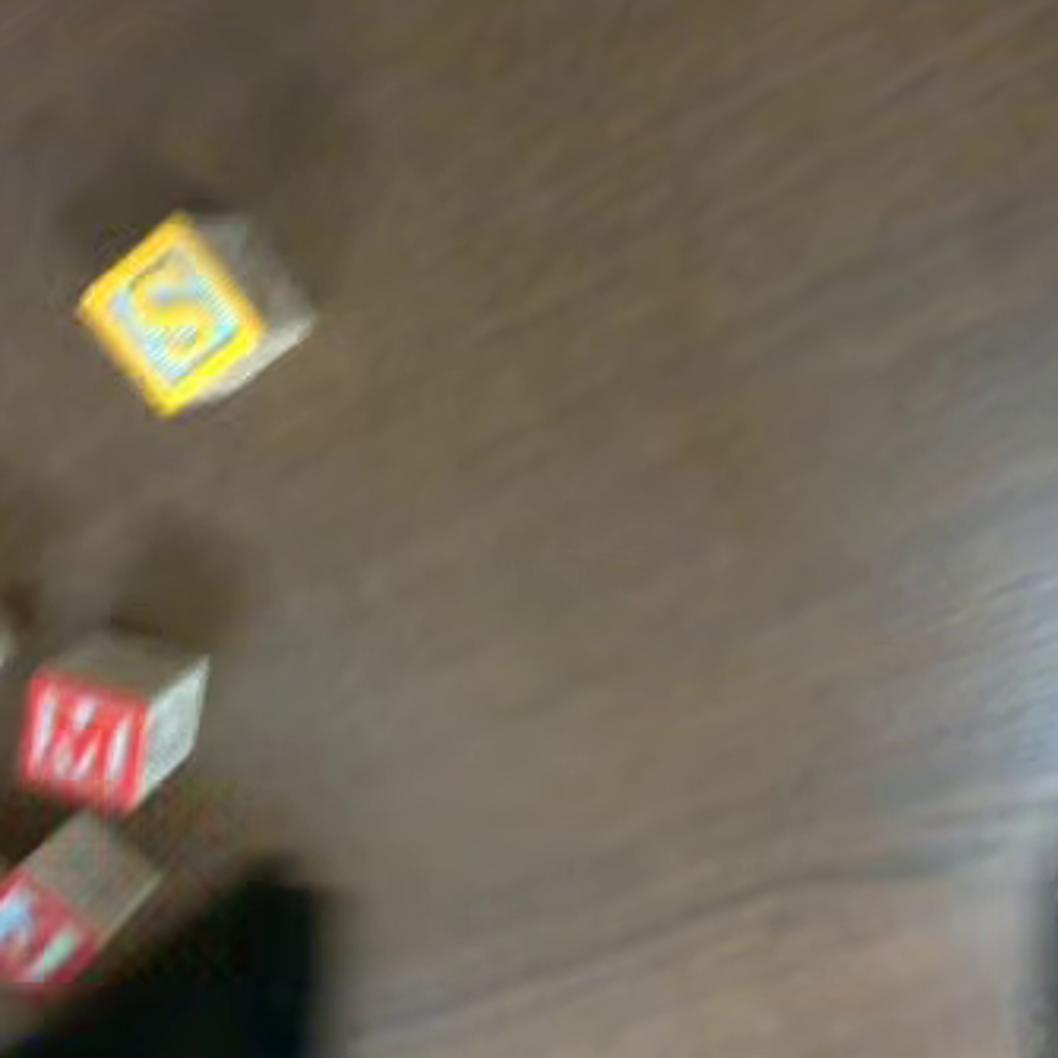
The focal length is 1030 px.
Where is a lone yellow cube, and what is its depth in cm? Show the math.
Pixel: (184, 314)
Endpoints: (123, 371), (269, 249)
Size in the image = √((269 - 123)² + (371 - 249)²) = 190 px
Physical size ≈ 4.3 cm
Distance = focal length × physical size / size in the image = 1030 × 4.3 / 190 = 23.3 cm
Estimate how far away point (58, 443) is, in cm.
26.2
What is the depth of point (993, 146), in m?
0.225
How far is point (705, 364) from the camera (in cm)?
24.3
